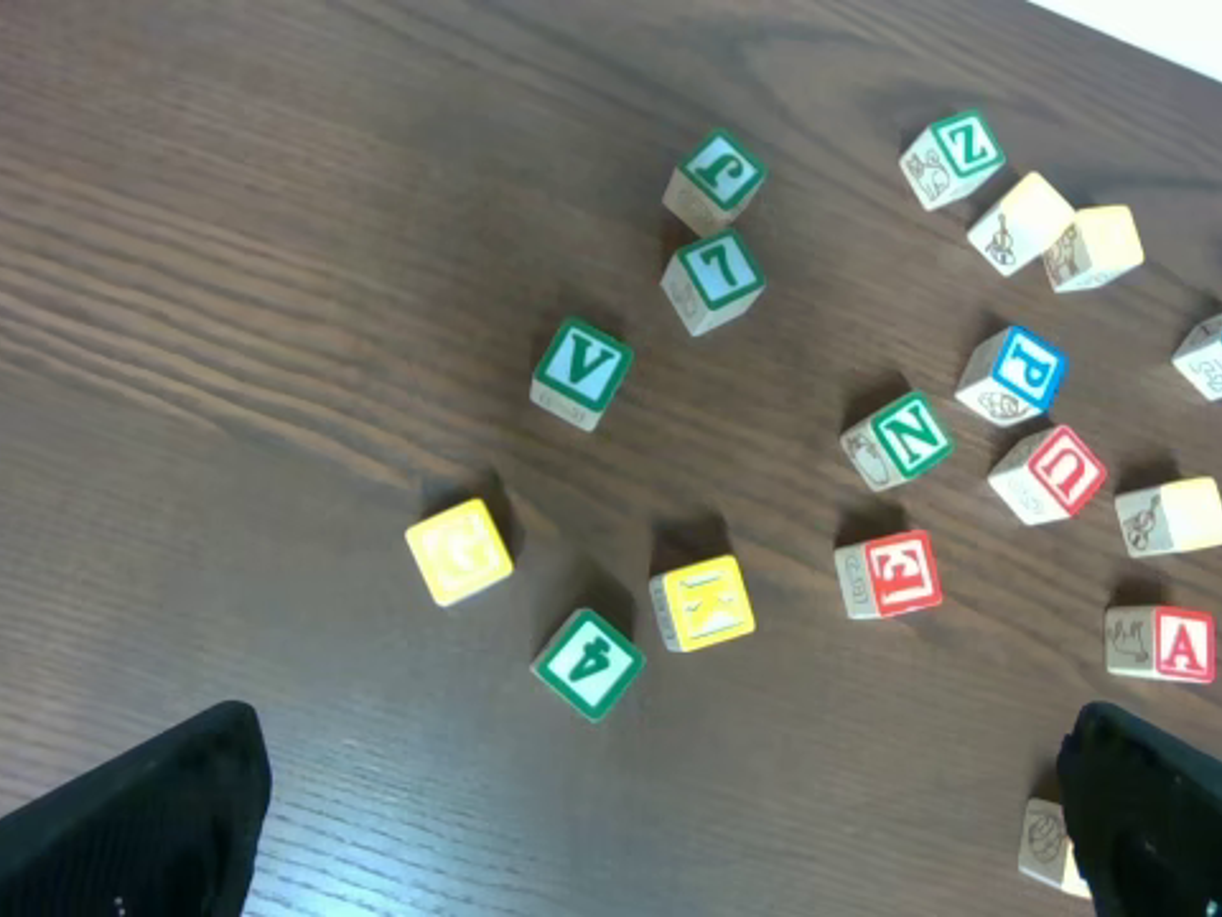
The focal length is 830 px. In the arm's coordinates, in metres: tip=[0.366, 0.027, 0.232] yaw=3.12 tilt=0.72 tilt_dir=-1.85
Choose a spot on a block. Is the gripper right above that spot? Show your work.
Block: pixel (586, 663)
Going straight down, the gripper lands at: (520, 685)
Error right in the image ≈ 0.021 m
Error up in the image ≈ 0.008 m
Image right, in the arm's axes = (cos(yaw), sin(yaw)) = (cos(3.12), sin(3.12)) = (-1.000, 0.022)
Image up, in the arm's axes = (-sin(yaw), cos(yaw)) = (-0.022, -1.000)
Move = error right × image right + error up × image up = 0.021 × (-1.000, 0.022) + 0.008 × (-0.022, -1.000) = (-0.021, -0.008) m
Target = tip + move = (0.366, 0.027) + (-0.021, -0.008) = (0.345, 0.019) m
Distance to move = √((-0.021)² + (-0.008)²) = 0.022 m
Lined up (within 0.02 m)? 0.022 ≥ 0.02, so no
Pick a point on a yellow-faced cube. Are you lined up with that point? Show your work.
Yellow-faced cube: pixel (456, 543)
Going straight down, the gripper lands at: (520, 685)
Error right in the image ≈ -0.027 m
Error up in the image ≈ 0.050 m
Image right, in the arm's axes = (cos(yaw), sin(yaw)) = (cos(3.12), sin(3.12)) = (-1.000, 0.022)
Image up, in the arm's axes = (-sin(yaw), cos(yaw)) = (-0.022, -1.000)
Move = error right × image right + error up × image up = -0.027 × (-1.000, 0.022) + 0.050 × (-0.022, -1.000) = (0.026, -0.051) m
Target = tip + move = (0.366, 0.027) + (0.026, -0.051) = (0.392, -0.024) m
Distance to move = √(0.026² + (-0.051)²) = 0.057 m
Lined up (within 0.02 m)? 0.057 ≥ 0.02, so no
